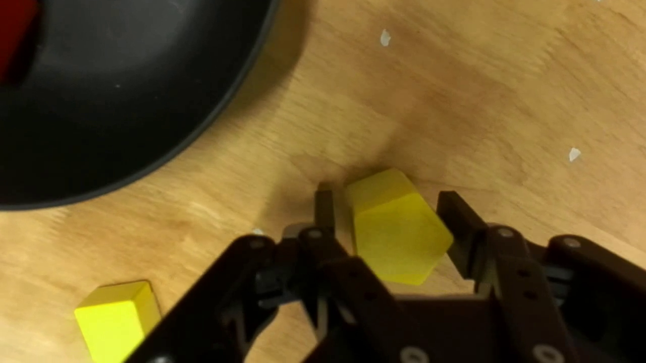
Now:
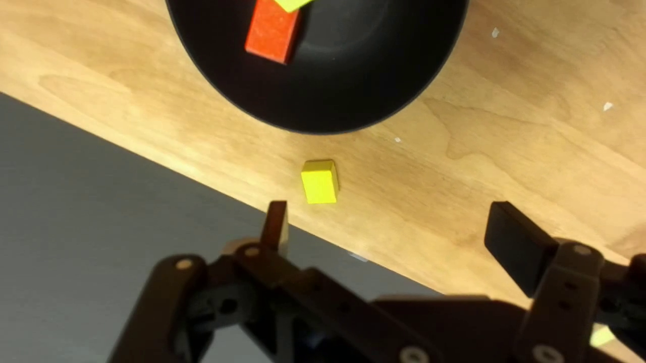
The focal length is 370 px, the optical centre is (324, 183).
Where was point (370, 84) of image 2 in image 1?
[166, 113]
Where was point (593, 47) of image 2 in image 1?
[534, 59]
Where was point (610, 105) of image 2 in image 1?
[578, 152]
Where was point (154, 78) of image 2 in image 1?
out of view
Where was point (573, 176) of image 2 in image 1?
hidden
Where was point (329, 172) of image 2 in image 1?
[131, 304]
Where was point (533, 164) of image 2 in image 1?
hidden
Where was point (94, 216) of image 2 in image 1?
out of view
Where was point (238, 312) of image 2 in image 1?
on the gripper
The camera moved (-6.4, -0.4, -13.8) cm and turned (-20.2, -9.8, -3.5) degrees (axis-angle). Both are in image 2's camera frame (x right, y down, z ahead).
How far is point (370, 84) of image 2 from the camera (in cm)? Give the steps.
In image 1: (166, 113)
Lens distortion: small
With the camera's turn undone = (166, 113) rotated by (20.2, 9.8, 3.5) degrees = (229, -38)
Shift in x = 229 − 370 = -141 px
Pixels from centre = 229 − 324 = -95 px
Depth = (focal length × move right − pixels from centre × move ahead) / shift = (370 × (-6.4) − (-95) × (-13.8)) / (-141) = (-2368 − 1311) / (-141) = -3679 / (-141) = 26.1 cm
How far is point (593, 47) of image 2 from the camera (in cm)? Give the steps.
In image 1: (534, 59)
Lens distortion: small
With the camera's turn undone = (534, 59) rotated by (20.2, 9.8, 3.5) degrees = (708, -127)
Shift in y = -127 − 47 = -174 px
Pixels from centre = -127 − 183 = -310 px
Depth = (focal length × move down − pixels from centre × move ahead) / shift = (370 × (-0.4) − (-310) × (-13.8)) / (-174) = (-148 − 4278) / (-174) = -4426 / (-174) = 25.4 cm
